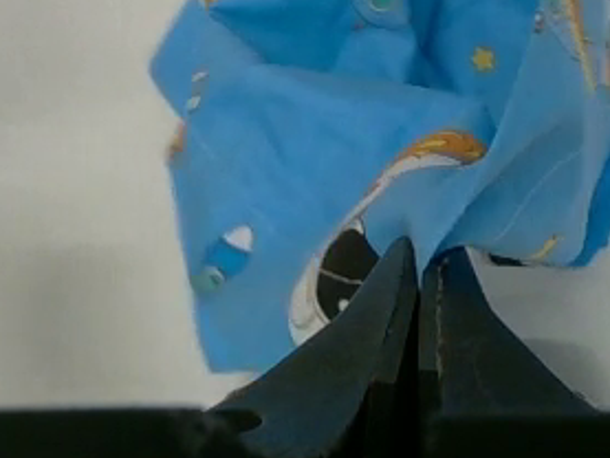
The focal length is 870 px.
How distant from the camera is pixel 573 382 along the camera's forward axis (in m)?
0.377

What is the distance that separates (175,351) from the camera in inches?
19.74

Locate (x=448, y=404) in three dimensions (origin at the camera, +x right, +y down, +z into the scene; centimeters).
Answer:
(1.3, 1.6, 8.0)

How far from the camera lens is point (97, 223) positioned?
52.9 centimetres

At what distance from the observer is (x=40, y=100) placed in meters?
0.553

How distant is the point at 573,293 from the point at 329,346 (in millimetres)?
300

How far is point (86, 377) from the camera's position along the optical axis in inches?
21.18

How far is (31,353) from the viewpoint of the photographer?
56.2 centimetres

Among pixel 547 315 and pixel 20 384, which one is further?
pixel 20 384

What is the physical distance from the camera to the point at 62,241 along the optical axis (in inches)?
21.44

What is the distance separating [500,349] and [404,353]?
0.035ft

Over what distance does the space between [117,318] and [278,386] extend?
449 mm

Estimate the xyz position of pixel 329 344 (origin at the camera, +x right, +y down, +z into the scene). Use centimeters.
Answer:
(0.3, 1.3, 9.9)

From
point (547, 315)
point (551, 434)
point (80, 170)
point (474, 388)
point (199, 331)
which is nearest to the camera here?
point (551, 434)

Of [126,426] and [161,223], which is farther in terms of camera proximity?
[161,223]

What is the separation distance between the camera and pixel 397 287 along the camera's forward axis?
0.381 feet

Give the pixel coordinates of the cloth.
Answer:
(410, 91)

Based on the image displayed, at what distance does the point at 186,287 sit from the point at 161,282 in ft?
0.056
